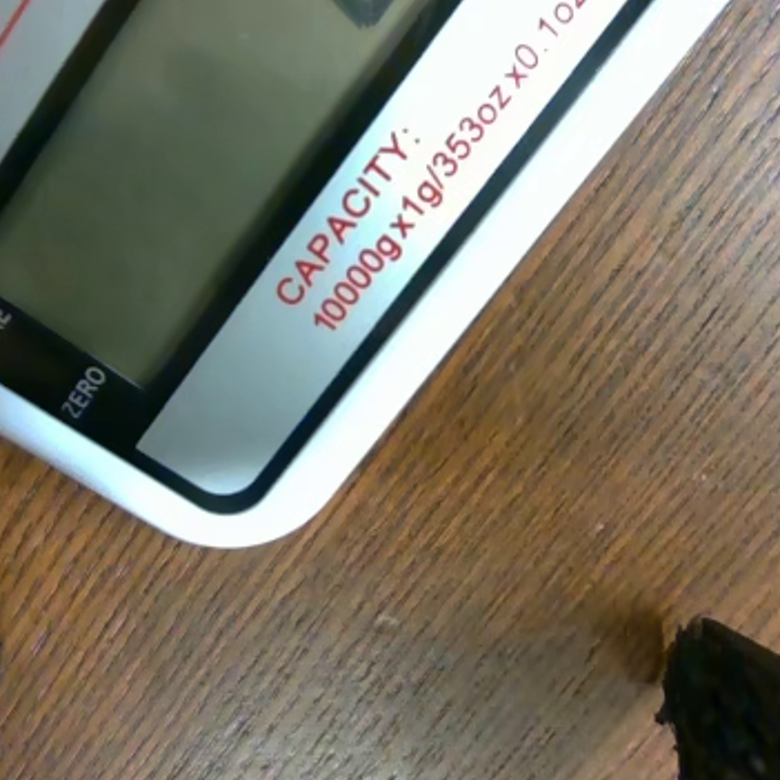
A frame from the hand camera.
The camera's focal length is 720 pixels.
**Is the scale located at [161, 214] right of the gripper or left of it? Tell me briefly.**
Looks like left.

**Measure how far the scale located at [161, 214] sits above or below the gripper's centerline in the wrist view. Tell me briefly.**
Jog 58 mm up.

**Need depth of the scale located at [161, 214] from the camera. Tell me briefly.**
Roughly 68 mm.

